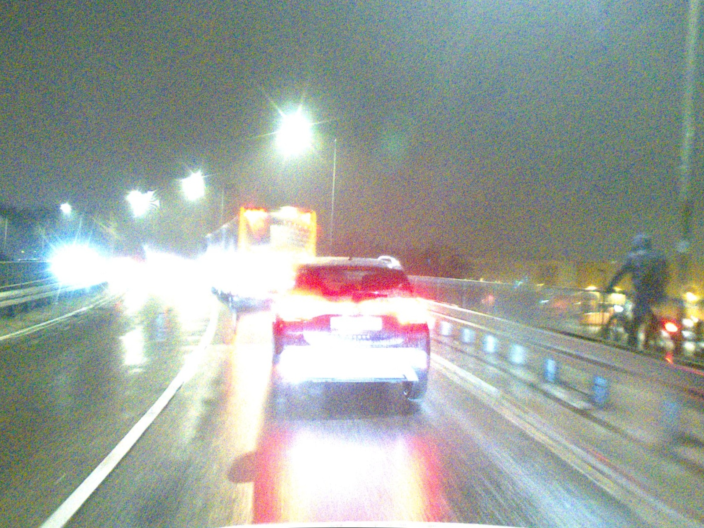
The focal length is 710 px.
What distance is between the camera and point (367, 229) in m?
6.94

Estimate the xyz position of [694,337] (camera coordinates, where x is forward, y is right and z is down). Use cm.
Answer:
(1065, 510, 104)

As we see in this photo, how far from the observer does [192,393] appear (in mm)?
8367

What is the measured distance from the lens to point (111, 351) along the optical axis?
1202 centimetres

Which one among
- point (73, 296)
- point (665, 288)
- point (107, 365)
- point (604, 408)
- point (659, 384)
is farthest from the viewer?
point (73, 296)

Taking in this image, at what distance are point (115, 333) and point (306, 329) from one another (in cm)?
948

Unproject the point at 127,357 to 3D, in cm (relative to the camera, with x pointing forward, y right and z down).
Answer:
(1141, -361, 143)

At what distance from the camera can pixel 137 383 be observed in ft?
29.3

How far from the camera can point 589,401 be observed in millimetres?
7588

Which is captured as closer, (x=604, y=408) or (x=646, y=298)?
(x=604, y=408)

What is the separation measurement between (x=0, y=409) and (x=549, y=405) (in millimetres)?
5804

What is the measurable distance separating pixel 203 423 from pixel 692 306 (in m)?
7.63

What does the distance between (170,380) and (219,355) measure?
7.61ft

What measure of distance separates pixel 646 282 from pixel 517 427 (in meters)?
3.85

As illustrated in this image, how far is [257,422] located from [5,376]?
468 cm

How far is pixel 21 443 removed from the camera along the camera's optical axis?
6.05 metres

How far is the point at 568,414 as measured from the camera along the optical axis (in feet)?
23.3

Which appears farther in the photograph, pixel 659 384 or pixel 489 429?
pixel 489 429

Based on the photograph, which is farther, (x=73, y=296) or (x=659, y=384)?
(x=73, y=296)

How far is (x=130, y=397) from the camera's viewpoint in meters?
8.08

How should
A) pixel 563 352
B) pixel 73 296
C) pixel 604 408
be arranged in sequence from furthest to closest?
pixel 73 296 → pixel 563 352 → pixel 604 408

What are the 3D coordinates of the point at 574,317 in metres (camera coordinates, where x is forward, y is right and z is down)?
(14.60, 4.56, 1.05)

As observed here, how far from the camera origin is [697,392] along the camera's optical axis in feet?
17.8
